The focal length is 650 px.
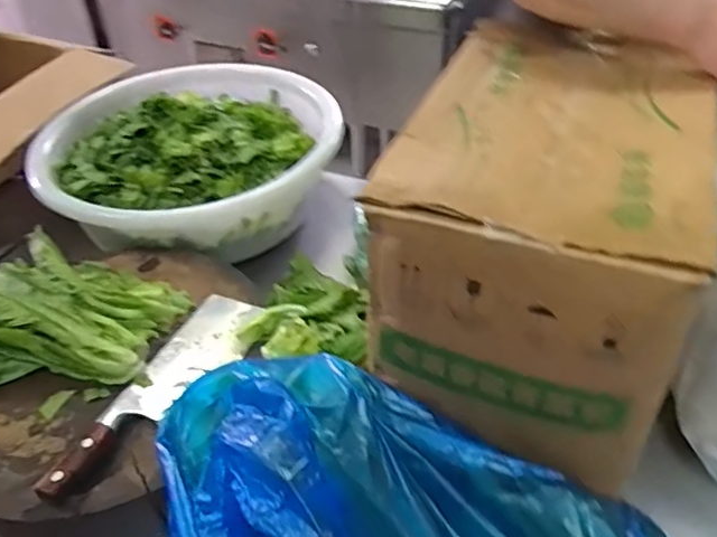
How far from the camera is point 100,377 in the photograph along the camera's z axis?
72.3 centimetres

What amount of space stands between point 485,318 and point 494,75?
1.115 ft

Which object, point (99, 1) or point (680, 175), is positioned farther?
point (99, 1)

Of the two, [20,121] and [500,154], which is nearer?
[500,154]

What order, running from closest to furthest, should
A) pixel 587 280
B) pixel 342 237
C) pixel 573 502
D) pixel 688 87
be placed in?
pixel 587 280, pixel 573 502, pixel 688 87, pixel 342 237

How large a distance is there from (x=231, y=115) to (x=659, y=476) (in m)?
0.764

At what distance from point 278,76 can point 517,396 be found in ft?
2.528

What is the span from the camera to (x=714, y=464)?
67.9 centimetres

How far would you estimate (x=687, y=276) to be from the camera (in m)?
0.465

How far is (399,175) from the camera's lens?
0.575 meters

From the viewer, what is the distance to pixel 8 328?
28.48 inches

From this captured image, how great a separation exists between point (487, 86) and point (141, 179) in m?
0.527

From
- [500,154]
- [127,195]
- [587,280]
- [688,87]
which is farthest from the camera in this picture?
[127,195]

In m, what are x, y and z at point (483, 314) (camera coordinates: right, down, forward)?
(0.105, 0.039, 0.552)

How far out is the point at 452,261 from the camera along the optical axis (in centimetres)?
53.9

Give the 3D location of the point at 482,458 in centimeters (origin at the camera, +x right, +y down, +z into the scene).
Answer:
(11.5, 17.7, 61.2)

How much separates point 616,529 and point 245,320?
18.13 inches

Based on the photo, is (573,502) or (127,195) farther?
(127,195)

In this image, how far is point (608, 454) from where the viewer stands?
0.634m

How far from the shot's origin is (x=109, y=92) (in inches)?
45.32

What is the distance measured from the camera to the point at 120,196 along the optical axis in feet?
3.026

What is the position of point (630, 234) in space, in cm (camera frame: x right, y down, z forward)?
(20.1, -2.5, 48.9)

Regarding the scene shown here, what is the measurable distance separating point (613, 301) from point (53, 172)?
34.55 inches
